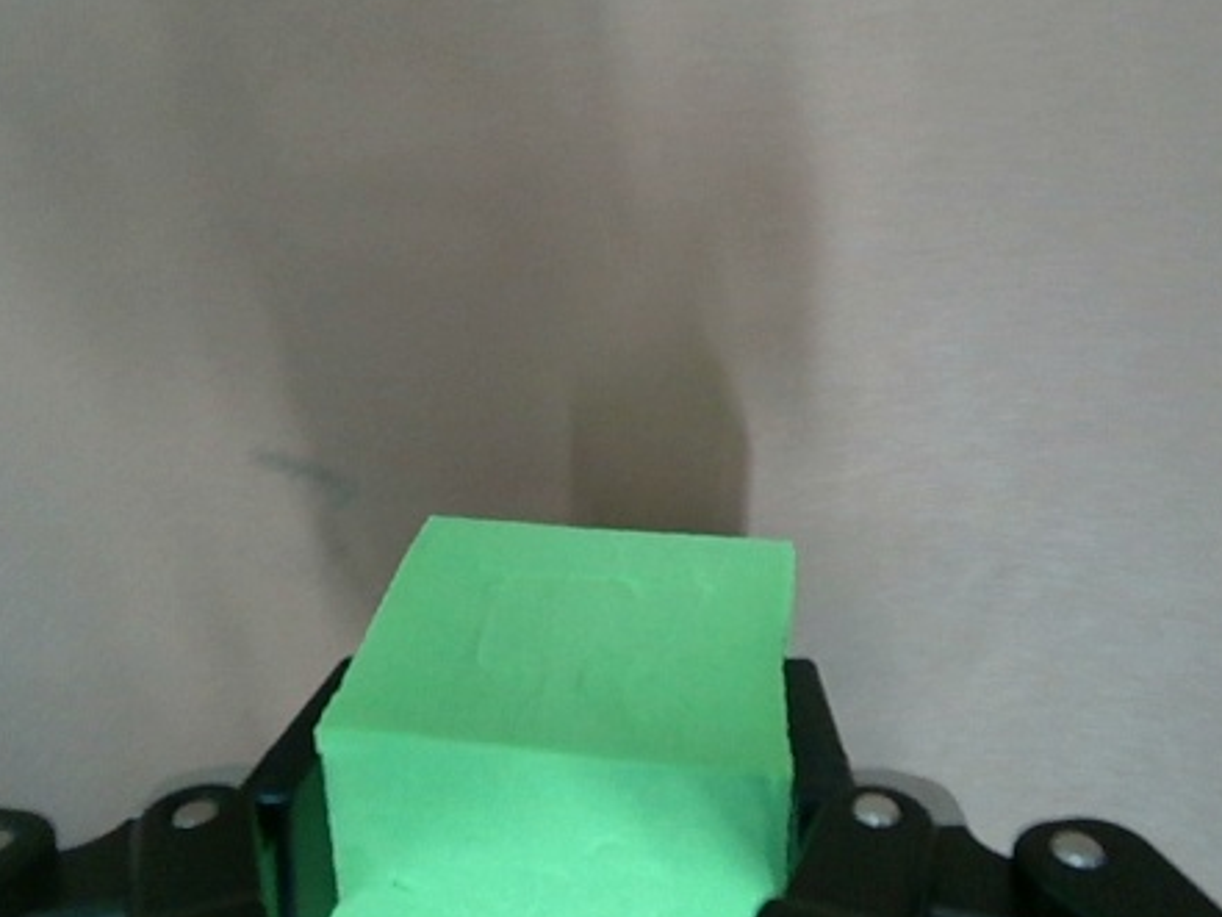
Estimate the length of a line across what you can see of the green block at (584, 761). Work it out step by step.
Physical span ≈ 5.3 cm
Endpoints: (322, 756), (787, 765)
Apparent span = sqrt((787 - 322)^2 + (765 - 756)^2) = 465 px
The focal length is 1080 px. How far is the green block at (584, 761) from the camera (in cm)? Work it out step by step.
Depth = focal length * physical span / apparent span = 1080 * 5.3 / 465 = 12.3 cm
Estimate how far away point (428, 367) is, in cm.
19.4
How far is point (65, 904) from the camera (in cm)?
10.5
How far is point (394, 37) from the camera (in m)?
0.179
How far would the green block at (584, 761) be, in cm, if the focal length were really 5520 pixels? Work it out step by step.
Depth = focal length * physical span / apparent span = 5520 * 5.3 / 465 = 62.9 cm
